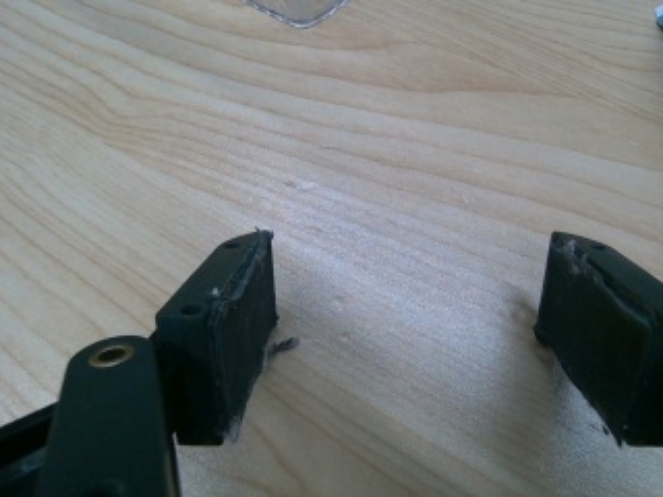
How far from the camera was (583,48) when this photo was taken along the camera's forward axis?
14.6cm

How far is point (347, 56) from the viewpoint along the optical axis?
0.150 m

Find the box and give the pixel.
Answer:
(291, 7)

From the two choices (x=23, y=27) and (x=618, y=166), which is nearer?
(x=618, y=166)

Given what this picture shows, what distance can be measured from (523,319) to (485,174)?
4.3 cm

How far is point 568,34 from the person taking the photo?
15.0 centimetres

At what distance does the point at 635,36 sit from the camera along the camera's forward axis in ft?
0.484

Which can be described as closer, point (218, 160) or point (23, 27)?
point (218, 160)

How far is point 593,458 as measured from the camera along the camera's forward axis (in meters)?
0.087

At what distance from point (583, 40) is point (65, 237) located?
0.173 meters

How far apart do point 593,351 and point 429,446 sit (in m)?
0.039

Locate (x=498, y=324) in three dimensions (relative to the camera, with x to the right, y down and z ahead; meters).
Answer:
(0.039, 0.018, 0.102)

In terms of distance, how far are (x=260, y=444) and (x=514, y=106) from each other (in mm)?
118

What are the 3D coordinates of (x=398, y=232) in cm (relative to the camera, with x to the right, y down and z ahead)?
(1.8, -0.4, 11.6)

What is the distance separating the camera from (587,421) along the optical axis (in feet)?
0.297

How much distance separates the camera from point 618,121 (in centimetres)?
13.0

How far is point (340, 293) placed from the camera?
0.358 feet

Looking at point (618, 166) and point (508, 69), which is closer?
point (618, 166)
